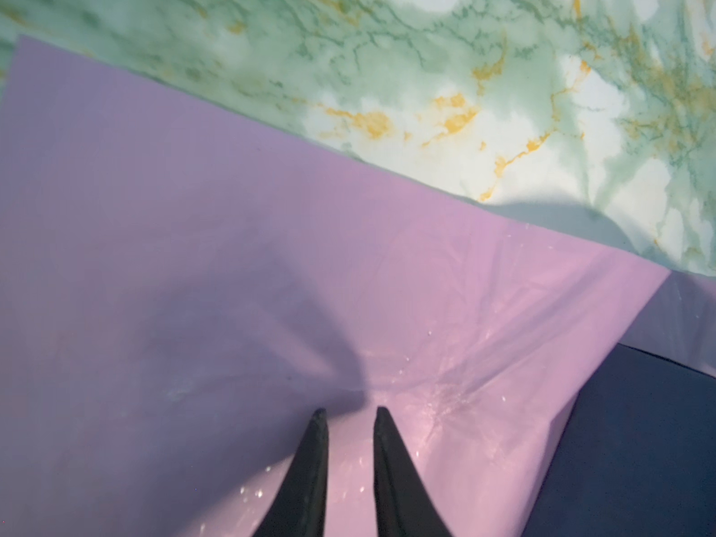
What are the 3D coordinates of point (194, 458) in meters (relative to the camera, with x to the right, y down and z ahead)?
(-0.043, 0.047, 0.083)

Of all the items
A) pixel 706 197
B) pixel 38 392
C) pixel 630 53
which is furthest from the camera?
pixel 706 197

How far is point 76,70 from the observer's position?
60mm

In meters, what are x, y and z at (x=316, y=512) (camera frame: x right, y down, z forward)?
(-0.009, 0.051, 0.072)

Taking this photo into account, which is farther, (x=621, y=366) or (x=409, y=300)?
(x=621, y=366)

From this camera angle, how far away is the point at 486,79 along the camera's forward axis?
10.3cm

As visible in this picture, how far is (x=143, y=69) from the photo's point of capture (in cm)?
6.5

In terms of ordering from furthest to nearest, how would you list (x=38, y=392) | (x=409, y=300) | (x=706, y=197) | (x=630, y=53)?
(x=706, y=197) > (x=630, y=53) > (x=409, y=300) > (x=38, y=392)

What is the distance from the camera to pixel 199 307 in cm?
7.7

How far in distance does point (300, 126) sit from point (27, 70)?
56 mm

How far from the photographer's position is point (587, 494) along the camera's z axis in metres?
0.130

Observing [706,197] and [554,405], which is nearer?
[554,405]

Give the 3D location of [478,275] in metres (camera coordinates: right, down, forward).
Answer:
(0.044, 0.002, 0.113)

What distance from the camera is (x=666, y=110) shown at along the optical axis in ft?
0.490

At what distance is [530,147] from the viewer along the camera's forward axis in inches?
4.58

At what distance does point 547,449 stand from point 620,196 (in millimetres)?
113

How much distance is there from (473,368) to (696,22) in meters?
0.198

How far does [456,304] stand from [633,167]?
0.382 feet

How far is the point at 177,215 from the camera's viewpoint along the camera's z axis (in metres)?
0.072

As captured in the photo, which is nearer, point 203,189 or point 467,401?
point 203,189

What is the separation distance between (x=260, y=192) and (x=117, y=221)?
0.033 metres

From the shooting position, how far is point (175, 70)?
0.220 feet

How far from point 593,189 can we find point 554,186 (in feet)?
0.087
